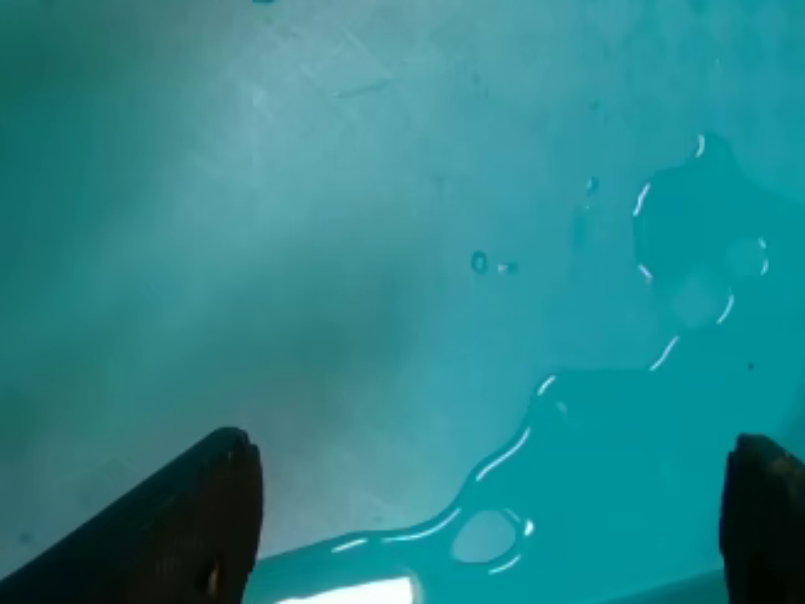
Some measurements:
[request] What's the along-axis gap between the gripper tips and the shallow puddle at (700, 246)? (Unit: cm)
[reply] 12.5 cm
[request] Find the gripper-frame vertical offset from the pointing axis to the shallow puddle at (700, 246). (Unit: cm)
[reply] 4.2 cm down
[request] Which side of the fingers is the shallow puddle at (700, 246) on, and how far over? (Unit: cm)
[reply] 5.9 cm to the right
